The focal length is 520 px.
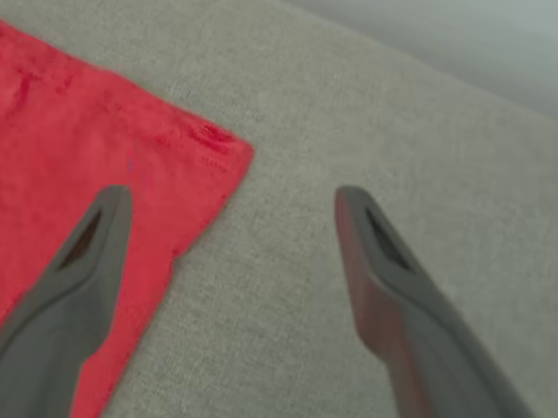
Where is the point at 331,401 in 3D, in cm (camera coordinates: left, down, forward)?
(-2.2, 8.2, 22.8)

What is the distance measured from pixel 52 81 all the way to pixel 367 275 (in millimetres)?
207

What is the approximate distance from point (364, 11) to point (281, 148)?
0.928ft

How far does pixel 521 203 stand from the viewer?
0.281 metres

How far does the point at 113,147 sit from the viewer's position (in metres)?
0.234

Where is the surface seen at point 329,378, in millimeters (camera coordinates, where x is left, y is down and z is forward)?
(-21, 73, 230)

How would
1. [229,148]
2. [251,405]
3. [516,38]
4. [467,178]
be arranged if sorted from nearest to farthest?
[251,405]
[229,148]
[467,178]
[516,38]

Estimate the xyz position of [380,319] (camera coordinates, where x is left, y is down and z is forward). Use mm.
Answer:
(-16, 17, 86)

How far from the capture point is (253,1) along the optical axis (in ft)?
0.933

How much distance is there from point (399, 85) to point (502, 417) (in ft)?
0.796

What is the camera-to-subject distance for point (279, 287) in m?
0.234

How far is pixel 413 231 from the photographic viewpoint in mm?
259

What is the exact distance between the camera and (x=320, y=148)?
0.855 feet

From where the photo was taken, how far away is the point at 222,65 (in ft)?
0.863

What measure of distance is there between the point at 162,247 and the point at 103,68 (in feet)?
0.316

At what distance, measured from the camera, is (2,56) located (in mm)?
234

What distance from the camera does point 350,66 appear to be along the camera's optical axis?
0.930 ft

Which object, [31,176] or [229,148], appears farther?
[229,148]

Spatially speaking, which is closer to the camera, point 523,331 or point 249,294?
point 249,294

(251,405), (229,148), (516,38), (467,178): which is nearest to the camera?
(251,405)

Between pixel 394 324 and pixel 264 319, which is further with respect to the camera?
pixel 264 319

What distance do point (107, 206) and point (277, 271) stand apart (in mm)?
146

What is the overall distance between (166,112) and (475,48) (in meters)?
0.343
